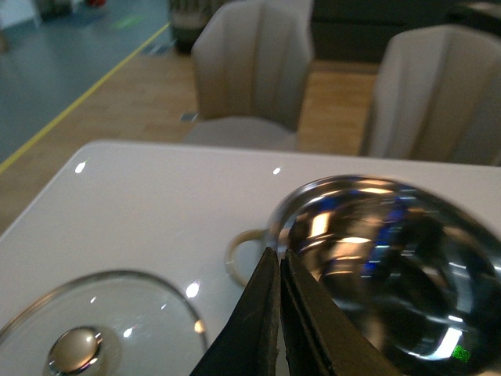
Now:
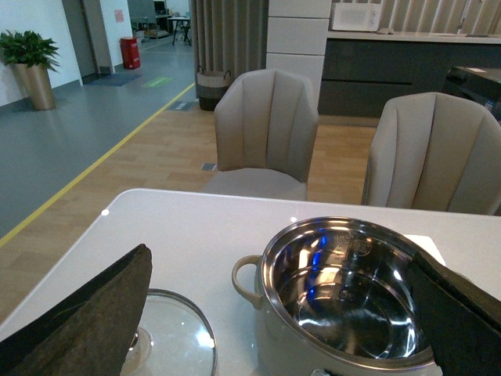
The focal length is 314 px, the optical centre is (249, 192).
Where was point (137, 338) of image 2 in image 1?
[100, 344]
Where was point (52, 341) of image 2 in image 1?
on the gripper
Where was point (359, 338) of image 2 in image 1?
[385, 325]
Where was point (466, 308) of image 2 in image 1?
on the gripper
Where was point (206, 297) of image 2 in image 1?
[190, 276]
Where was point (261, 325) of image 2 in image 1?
hidden
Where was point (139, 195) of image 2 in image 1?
[105, 150]
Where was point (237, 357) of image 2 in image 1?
hidden
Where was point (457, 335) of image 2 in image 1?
on the gripper
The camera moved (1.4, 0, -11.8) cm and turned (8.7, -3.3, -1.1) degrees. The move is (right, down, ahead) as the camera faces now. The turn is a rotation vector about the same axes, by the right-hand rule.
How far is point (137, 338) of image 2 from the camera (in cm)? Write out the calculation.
Same point in image 1: (100, 344)
Lens distortion: small
Without the rotation = (100, 344) rotated by (-8.7, 3.3, 1.1) degrees = (106, 400)
Shift in y = 400 − 338 = 62 px
Pixels from centre = 400 − 192 = 208 px
Depth = (focal length × move down − pixels from centre × move ahead) / shift = (314 × 0 − 208 × (-11.8)) / 62 = (0 − (-2454.4)) / 62 = 2454.4 / 62 = 39.6 cm
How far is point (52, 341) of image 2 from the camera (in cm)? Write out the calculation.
Same point in image 1: it moves with the camera, so can't triangulate
Estimated depth ≈ 6.1 cm
